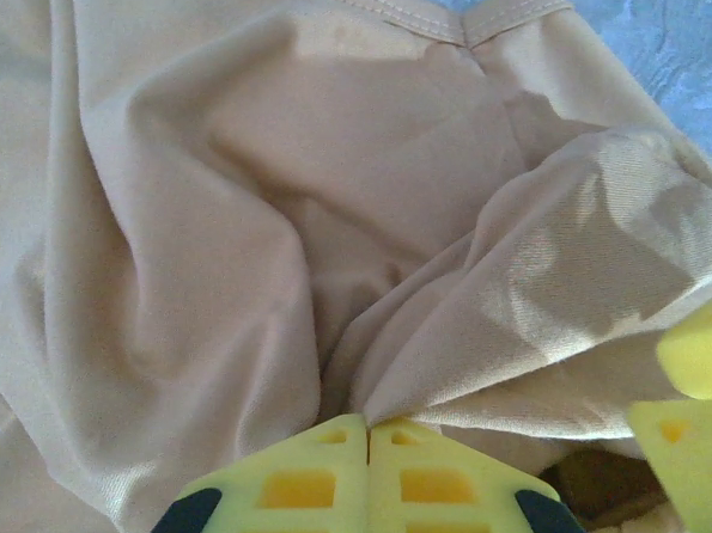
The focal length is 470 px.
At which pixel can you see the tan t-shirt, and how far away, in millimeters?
[212,242], 110 millimeters

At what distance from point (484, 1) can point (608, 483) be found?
0.484ft

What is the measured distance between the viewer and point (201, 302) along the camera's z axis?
10.9cm

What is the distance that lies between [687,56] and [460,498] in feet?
0.513

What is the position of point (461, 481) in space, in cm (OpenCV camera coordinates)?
(1.6, 3.2, 6.9)

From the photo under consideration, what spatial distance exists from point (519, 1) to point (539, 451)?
0.132 meters

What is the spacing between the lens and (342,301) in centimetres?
11.7

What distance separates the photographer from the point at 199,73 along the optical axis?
4.49 inches

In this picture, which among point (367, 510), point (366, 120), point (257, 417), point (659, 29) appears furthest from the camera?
point (659, 29)

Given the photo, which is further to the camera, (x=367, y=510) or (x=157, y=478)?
(x=157, y=478)

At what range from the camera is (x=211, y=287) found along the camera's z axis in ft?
0.358

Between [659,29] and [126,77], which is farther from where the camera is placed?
[659,29]

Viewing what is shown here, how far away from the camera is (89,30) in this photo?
122 millimetres

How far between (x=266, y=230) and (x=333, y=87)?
42 millimetres

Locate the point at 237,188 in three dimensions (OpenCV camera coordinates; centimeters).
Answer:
(-2.8, -1.9, 11.2)

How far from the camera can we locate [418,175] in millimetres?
121

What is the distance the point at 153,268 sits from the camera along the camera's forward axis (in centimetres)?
10.7

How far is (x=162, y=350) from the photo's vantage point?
10.8 centimetres

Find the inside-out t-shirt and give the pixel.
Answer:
(271, 218)
